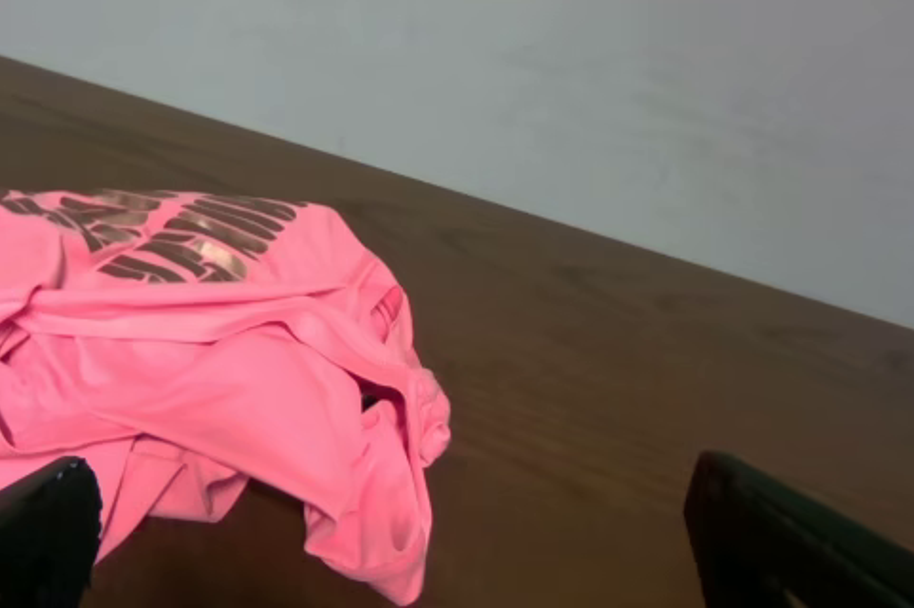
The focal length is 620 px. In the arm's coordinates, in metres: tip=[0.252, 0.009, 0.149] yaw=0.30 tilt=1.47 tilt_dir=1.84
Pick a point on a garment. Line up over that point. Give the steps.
Garment: at (158, 333)
Going straight down, the gripper lands: below the picture
Offset right in the picture ≈ -0.073 m
Offset up in the picture ≈ 0.174 m
Picture right, in the arm's axes = (cos(yaw), sin(yaw)) = (cos(0.30), sin(0.30)) = (0.955, 0.296)
Picture up, in the arm's axes = (-sin(yaw), cos(yaw)) = (-0.296, 0.955)
Move = offset right × picture right + offset up × picture up = -0.073 × (0.955, 0.296) + 0.174 × (-0.296, 0.955) = (-0.121, 0.145) m
New position = tip + move = (0.252, 0.009) + (-0.121, 0.145) = (0.131, 0.154) m
Length of the move = √((-0.121)² + 0.145²) = 0.189 m
Lined up before the move (within 0.02 m)? 0.189 ≥ 0.02, so no
